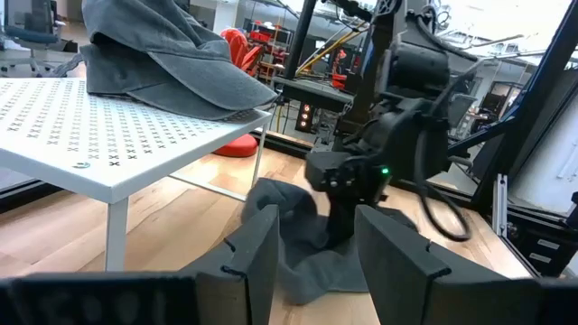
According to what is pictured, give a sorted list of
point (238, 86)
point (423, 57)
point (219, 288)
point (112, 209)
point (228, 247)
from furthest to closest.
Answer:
point (238, 86), point (423, 57), point (112, 209), point (228, 247), point (219, 288)

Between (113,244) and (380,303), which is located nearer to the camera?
(380,303)

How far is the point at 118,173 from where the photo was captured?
19.2cm

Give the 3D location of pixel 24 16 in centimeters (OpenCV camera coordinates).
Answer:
(-244.5, -136.6, 266.3)

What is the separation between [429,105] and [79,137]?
11.75 inches

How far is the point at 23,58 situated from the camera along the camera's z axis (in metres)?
2.924

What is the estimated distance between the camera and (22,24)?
266.2cm

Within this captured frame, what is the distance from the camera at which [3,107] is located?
0.796 feet

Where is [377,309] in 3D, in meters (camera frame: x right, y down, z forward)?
(0.025, 0.043, 0.086)

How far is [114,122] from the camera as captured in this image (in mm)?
275

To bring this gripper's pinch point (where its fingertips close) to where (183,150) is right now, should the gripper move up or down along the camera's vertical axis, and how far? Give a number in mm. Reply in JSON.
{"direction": "up", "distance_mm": 32}

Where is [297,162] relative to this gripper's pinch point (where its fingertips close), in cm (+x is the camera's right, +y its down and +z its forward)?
(0.6, -2.6, 64.2)

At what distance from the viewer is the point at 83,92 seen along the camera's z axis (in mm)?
340

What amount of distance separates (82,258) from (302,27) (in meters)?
1.099

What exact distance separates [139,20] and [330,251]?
0.361 meters

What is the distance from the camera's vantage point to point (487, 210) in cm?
73.1

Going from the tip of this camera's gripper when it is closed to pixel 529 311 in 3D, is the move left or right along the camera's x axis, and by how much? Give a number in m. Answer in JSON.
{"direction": "right", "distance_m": 0.020}

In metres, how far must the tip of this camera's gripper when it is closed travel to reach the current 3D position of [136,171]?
0.147

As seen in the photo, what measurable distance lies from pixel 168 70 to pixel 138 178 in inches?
7.44

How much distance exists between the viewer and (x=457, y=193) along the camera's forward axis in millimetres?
772

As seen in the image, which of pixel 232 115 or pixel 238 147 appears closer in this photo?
pixel 232 115

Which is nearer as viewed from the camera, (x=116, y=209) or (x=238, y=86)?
(x=116, y=209)

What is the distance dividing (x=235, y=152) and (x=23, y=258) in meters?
0.439

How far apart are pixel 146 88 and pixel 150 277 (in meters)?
0.366

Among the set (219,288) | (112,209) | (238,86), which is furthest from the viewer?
(238,86)

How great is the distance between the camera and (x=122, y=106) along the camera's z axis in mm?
326

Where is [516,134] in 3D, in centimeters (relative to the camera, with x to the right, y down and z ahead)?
(51.6, -7.2, 66.4)
